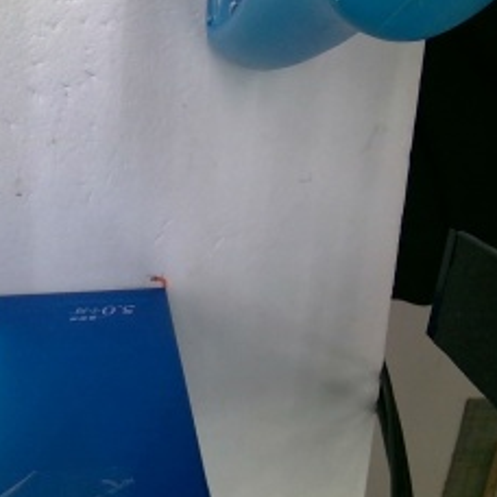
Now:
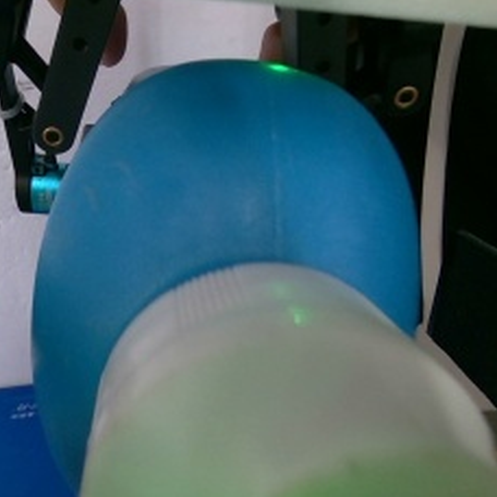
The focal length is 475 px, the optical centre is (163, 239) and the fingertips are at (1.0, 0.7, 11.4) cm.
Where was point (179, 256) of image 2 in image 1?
out of view
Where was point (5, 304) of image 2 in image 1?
[65, 191]
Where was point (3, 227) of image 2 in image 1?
[71, 96]
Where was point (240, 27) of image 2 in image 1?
out of view
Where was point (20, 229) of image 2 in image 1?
[92, 101]
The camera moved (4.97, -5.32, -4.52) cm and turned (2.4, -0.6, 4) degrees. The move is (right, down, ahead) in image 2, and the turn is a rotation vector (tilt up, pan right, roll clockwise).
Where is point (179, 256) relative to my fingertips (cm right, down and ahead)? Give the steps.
In image 1: out of view, so can't triangulate
Estimated depth ≈ 7.0 cm
Right of the camera = (x − centre x) × depth ÷ focal length = (179 − 163) × 7.0 ÷ 475 = 0.2 cm
Down from the camera = (y − centre y) × depth ÷ focal length = (256 − 239) × 7.0 ÷ 475 = 0.3 cm
From the fingertips = (right, down, depth) − fingertips = (0.2, 0.3, 7.0) − (1.0, 0.7, 11.4) = (-0.8, -0.4, -4.4) cm
Would closing now pinch that exact spot? maybe
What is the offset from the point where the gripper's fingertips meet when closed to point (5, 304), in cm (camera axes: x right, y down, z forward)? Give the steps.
In image 1: (65, 191)
Lens distortion: small
With the camera's turn undone = (65, 191) rotated by (-2.4, 0.6, -4) degrees = (68, 218)
Parallax in y = 218 − 304 = -86 px
Pixels from centre = 218 − 239 = -21 px
Depth = (focal length × move down − pixels from centre × move ahead) ÷ parallax = (475 × (-5.32) − (-21) × (-4.52)) ÷ (-86) = (-2527 − 94.92) ÷ (-86) = -2621.92 ÷ (-86) = 30.5 cm
Right of the camera = (x − centre x) × depth ÷ focal length = (5 − 163) × 30.5 ÷ 475 = -10.1 cm
Down from the camera = (y − centre y) × depth ÷ focal length = (304 − 239) × 30.5 ÷ 475 = 4.2 cm
From the fingertips = (right, down, depth) − fingertips = (-10.1, 4.2, 30.5) − (1.0, 0.7, 11.4) = (-11.1, 3.5, 19.1) cm
Would closing now pinch that exact spot? no
